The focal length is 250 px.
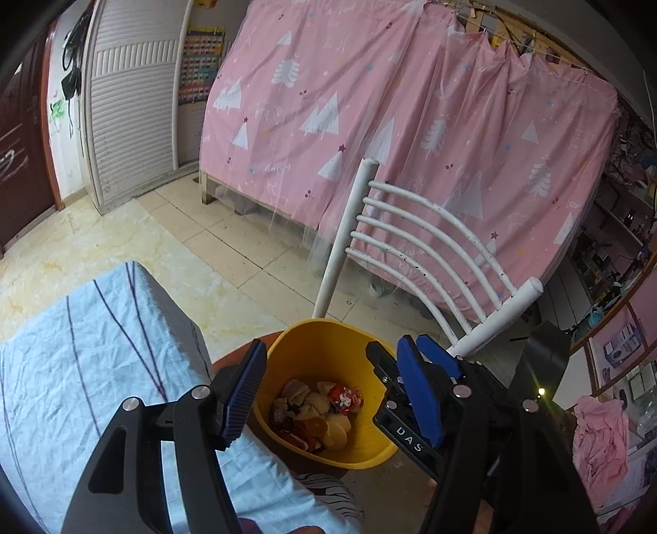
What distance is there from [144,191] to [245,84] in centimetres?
117.3

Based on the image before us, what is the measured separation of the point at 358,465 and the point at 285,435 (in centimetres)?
18.4

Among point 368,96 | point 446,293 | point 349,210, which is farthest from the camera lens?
point 368,96

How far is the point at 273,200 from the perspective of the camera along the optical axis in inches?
49.29

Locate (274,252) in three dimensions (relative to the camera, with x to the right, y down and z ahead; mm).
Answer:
(-317, -160, 1414)

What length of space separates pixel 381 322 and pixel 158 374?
1161 mm

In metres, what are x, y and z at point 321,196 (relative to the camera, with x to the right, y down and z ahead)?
(-0.039, -0.380, 1.107)

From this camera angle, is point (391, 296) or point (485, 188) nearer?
point (485, 188)

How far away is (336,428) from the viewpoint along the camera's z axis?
0.435 meters

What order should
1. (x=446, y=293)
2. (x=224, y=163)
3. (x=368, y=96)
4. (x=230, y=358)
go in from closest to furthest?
(x=446, y=293)
(x=230, y=358)
(x=368, y=96)
(x=224, y=163)

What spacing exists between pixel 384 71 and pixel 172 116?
1.562m

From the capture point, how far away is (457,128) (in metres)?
0.790

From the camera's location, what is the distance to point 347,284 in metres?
1.324

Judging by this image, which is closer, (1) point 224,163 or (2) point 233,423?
(2) point 233,423

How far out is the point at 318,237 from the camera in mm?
1209

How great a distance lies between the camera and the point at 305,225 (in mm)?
1216

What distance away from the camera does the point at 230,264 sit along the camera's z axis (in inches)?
49.85

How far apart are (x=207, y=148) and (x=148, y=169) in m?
0.670

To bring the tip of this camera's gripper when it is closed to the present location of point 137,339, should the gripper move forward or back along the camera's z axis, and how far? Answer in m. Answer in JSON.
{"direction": "forward", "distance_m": 0.054}

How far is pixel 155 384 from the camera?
0.547 feet

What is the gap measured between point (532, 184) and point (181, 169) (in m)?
2.360

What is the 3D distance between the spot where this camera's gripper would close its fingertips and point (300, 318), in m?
1.044

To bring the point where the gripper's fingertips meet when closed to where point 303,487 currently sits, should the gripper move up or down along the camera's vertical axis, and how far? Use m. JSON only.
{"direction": "down", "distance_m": 0.133}

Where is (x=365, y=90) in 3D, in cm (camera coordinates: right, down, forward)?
(14.9, -80.0, 84.3)

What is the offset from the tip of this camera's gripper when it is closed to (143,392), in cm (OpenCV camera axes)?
(-16.1, 6.2, 2.7)

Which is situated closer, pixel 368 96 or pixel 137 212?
pixel 368 96

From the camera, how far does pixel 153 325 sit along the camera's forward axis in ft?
0.661
